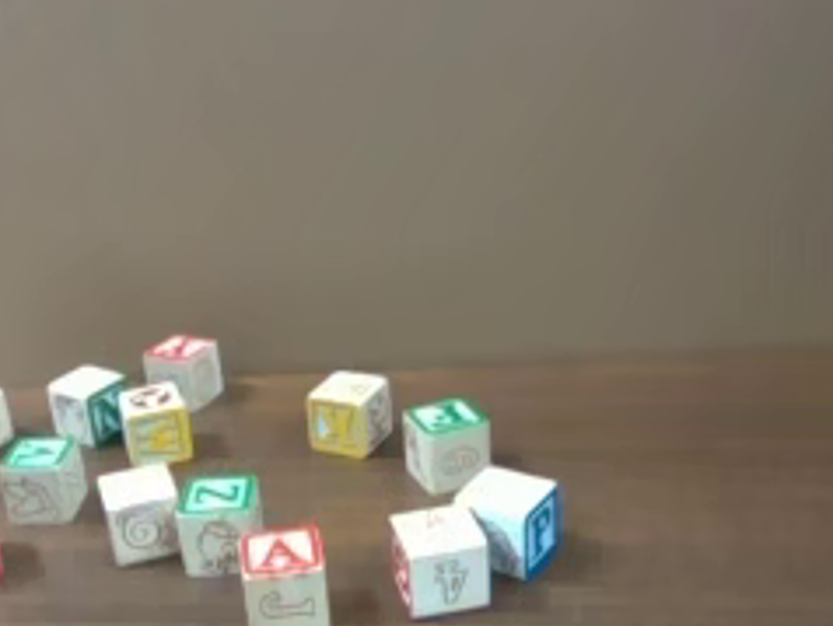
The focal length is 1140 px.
If you walked around to the far side and faced the camera, would the green-faced cube near (218, 512) be on your right or left relative to the stray cube near (516, 501)? Return JSON. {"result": "right"}
If the green-faced cube near (218, 512) slides right in the image, does the sideways gap between it and the stray cube near (516, 501) get smaller? Return JSON. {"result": "yes"}
